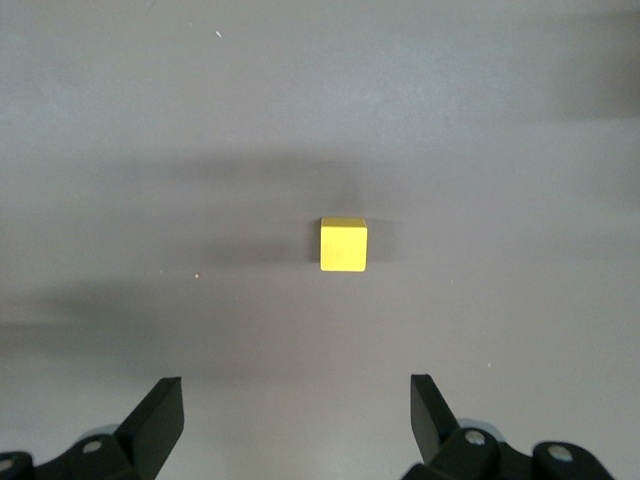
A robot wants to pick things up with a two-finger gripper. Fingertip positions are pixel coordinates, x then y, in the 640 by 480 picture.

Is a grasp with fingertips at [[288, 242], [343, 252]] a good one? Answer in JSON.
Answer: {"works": false, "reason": "finger_hits_object"}

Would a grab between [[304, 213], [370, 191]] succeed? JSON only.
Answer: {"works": false, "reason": "slips"}

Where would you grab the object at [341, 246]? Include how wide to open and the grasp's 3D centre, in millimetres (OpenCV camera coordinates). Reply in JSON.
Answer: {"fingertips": [[314, 241], [373, 241]], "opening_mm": 68, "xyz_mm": [25, 0, 445]}

